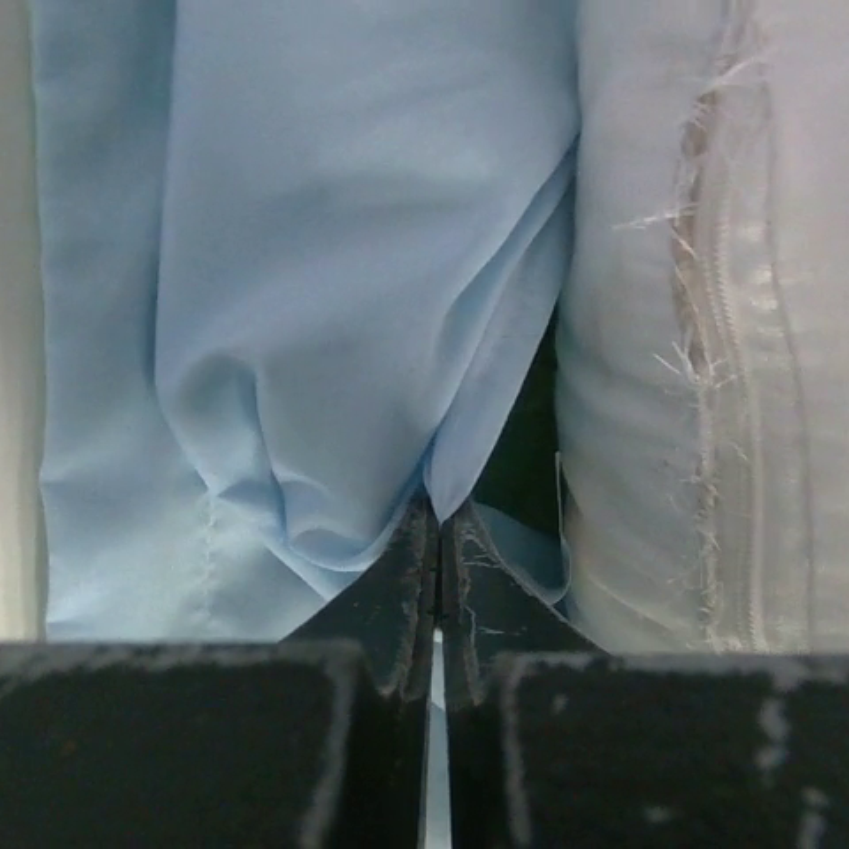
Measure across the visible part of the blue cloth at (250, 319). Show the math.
Actual size ≈ 8.6 cm
Edges: (46, 319), (547, 319)
Size in the image = 547 − 46 = 501 px
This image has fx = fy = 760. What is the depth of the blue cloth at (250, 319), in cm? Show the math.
Distance = focal length × actual size / size in the image = 760 × 8.6 / 501 = 13.0 cm
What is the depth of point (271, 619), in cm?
14.9
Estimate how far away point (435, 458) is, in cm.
13.6
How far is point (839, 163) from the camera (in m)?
0.113
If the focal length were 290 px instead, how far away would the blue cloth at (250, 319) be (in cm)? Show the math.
Distance = focal length × actual size / size in the image = 290 × 8.6 / 501 = 5.0 cm
